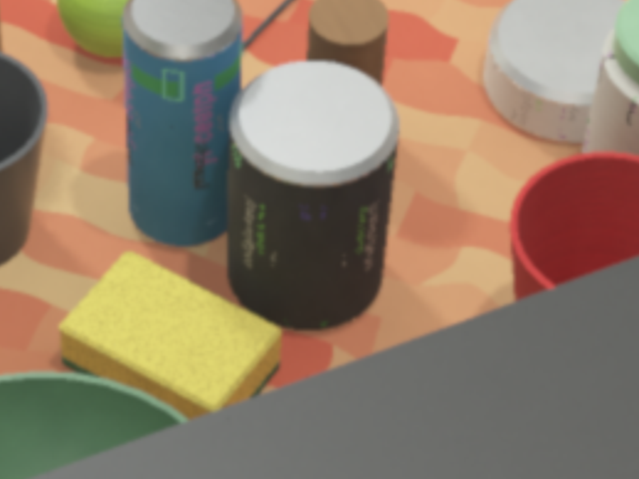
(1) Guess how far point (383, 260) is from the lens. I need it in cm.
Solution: 101.5 cm
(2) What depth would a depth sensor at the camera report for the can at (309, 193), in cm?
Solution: 94.0 cm
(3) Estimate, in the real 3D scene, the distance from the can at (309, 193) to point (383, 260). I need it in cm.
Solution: 8.7 cm
